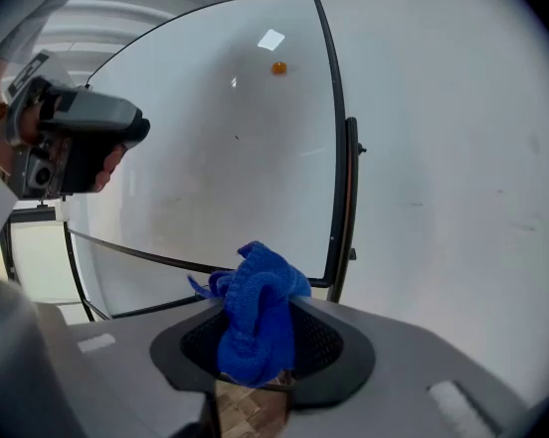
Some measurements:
d(the bunched blue cloth at pixel (255, 330), the whiteboard at pixel (194, 157)) - 322 mm
d(the spot at pixel (244, 110), the spot at pixel (163, 223)) - 308 mm
d(the spot at pixel (128, 266), the spot at pixel (153, 166)) - 324 mm
d(the spot at pixel (285, 221), the spot at pixel (142, 121)) - 250 mm
the bunched blue cloth at pixel (255, 330) camera distance - 84 mm
